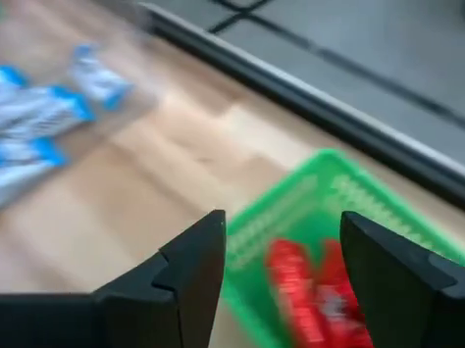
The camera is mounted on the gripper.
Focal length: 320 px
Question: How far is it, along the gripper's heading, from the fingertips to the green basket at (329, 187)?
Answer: About 10.8 cm along the axis.

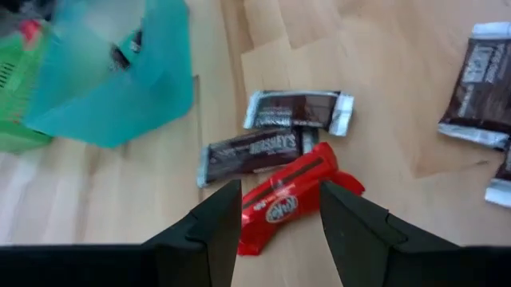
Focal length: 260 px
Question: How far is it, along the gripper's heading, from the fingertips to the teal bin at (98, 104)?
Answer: About 9.0 cm along the axis.

